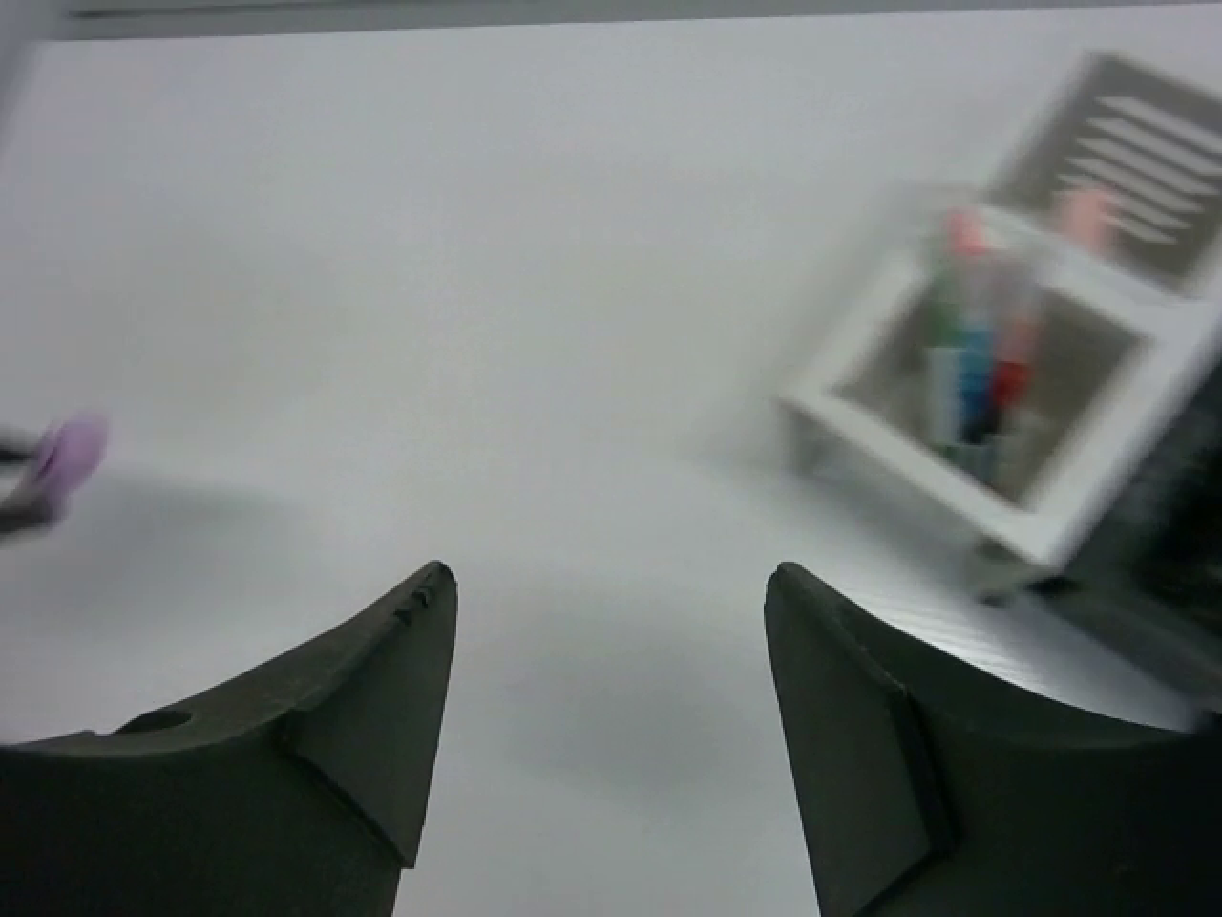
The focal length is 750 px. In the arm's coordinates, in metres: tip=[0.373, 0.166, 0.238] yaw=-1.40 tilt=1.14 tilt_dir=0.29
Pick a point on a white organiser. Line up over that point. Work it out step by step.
White organiser: at (1131, 335)
Going straight down, the gripper lands at: (736, 644)
Offset right in the picture ≈ 0.152 m
Offset up in the picture ≈ 0.094 m
Picture right, in the arm's axes = (cos(yaw), sin(yaw)) = (cos(-1.40), sin(-1.40)) = (0.170, -0.985)
Picture up, in the arm's axes = (-sin(yaw), cos(yaw)) = (0.985, 0.170)
Move = offset right × picture right + offset up × picture up = 0.152 × (0.170, -0.985) + 0.094 × (0.985, 0.170) = (0.118, -0.134) m
New position = tip + move = (0.373, 0.166) + (0.118, -0.134) = (0.491, 0.032) m
Distance to move = √(0.118² + (-0.134)²) = 0.179 m
Lined up before the move (within 0.02 m)? 0.179 ≥ 0.02, so no
